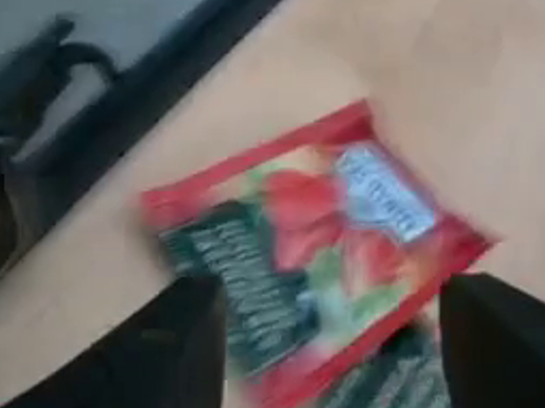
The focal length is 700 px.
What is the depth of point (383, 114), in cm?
22.3
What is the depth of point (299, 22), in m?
0.241
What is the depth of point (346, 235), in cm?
18.7
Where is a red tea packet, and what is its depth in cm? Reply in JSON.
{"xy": [307, 220], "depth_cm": 18.7}
